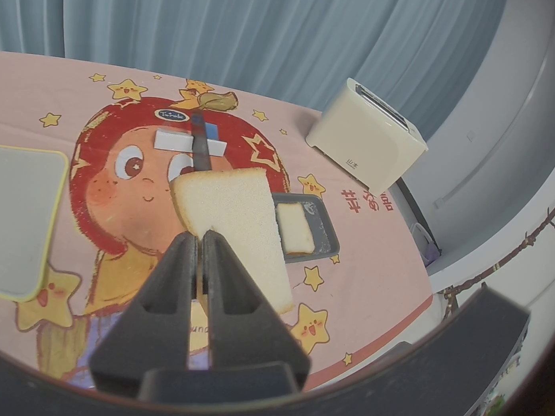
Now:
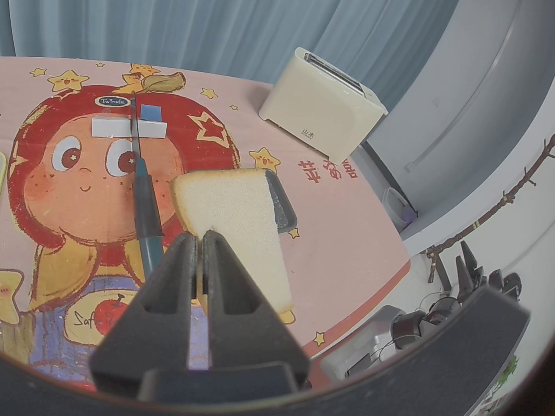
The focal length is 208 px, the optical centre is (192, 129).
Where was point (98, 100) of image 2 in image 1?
[157, 113]
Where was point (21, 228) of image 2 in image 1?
[82, 232]
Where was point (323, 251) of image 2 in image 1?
[359, 278]
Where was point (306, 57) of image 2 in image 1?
[357, 89]
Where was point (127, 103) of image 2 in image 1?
[186, 118]
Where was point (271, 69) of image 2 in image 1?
[311, 92]
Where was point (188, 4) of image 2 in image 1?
[236, 24]
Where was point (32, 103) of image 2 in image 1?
[93, 108]
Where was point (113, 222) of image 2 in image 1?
[175, 234]
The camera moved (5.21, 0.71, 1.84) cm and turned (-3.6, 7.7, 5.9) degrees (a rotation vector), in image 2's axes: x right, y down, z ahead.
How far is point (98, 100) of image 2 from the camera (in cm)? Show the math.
Same point in image 1: (157, 113)
Lens distortion: too large to triangulate
Depth ~ 36.6 cm
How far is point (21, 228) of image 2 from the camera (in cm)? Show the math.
Same point in image 1: (82, 232)
Lens distortion: too large to triangulate
Depth ~ 17.9 cm
